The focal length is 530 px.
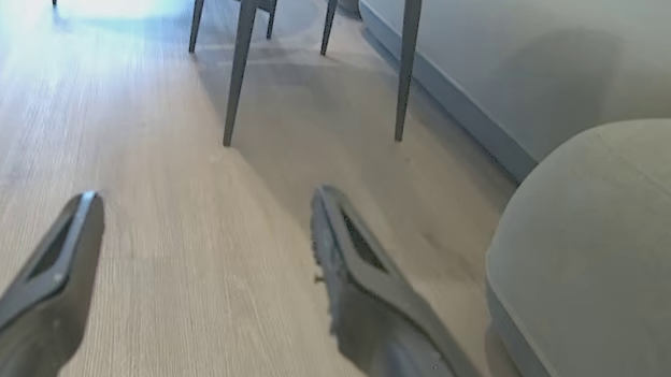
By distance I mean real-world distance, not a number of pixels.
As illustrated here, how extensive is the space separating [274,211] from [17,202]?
0.44 meters

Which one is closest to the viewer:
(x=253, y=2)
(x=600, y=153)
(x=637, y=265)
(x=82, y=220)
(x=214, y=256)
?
(x=82, y=220)

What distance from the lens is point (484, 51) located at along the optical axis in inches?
45.41

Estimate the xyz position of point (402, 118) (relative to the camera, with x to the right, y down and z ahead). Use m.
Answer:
(0.141, -0.154, 1.188)

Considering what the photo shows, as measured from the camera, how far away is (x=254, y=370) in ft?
2.19

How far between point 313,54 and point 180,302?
0.98 m

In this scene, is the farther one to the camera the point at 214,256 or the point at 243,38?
the point at 243,38

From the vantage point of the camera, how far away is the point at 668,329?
510mm

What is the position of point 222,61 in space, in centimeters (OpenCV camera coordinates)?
(-30.2, -34.2, 137.5)

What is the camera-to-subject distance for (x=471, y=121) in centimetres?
121.0

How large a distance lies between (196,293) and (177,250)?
0.295 ft

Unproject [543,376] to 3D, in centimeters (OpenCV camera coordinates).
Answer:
(22.1, 20.3, 64.9)

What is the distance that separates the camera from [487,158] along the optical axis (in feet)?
3.96

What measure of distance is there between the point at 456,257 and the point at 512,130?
1.040 feet

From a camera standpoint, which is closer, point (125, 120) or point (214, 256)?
point (214, 256)

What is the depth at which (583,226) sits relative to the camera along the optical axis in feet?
1.94

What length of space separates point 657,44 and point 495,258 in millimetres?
454

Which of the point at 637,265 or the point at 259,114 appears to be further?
the point at 259,114

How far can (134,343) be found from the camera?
0.66 meters

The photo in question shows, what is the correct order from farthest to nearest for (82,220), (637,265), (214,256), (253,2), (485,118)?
(485,118)
(253,2)
(214,256)
(637,265)
(82,220)

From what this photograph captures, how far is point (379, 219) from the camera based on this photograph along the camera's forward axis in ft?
3.15

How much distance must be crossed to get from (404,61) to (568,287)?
0.66 meters

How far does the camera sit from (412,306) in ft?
0.27
